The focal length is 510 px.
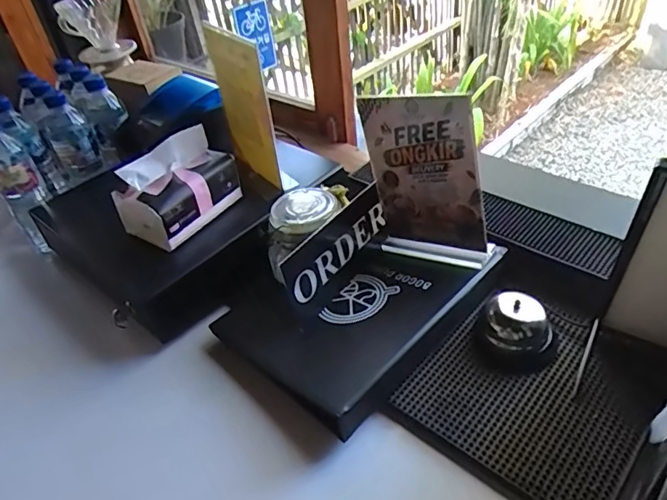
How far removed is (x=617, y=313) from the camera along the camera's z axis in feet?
1.79

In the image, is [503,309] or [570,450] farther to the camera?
[503,309]

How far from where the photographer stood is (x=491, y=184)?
2.571ft

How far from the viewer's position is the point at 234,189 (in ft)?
2.37

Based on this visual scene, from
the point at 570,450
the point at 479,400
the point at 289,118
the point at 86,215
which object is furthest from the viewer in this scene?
the point at 289,118

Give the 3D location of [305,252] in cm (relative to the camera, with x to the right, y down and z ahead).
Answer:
(-3.3, 0.3, 59.8)

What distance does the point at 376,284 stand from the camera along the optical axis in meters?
0.66

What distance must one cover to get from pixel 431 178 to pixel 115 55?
2.100ft

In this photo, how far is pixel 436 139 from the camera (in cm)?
59.5

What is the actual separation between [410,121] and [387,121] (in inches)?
1.32

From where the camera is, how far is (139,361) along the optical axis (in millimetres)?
673

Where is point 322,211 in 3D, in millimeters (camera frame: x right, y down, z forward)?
(-14, -51, 666)

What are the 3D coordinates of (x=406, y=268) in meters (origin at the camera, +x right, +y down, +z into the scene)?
(0.097, 0.025, 0.682)

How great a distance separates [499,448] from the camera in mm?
528

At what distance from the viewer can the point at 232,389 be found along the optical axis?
0.67 m

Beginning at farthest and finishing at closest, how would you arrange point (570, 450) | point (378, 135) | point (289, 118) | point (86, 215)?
point (289, 118), point (86, 215), point (378, 135), point (570, 450)

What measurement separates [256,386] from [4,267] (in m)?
0.48

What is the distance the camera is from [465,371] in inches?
23.50

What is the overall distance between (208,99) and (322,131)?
251 millimetres

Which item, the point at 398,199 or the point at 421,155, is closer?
the point at 421,155

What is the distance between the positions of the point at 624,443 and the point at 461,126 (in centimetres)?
36.3

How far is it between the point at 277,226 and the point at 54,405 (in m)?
0.40

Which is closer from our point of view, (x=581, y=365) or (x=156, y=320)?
(x=581, y=365)
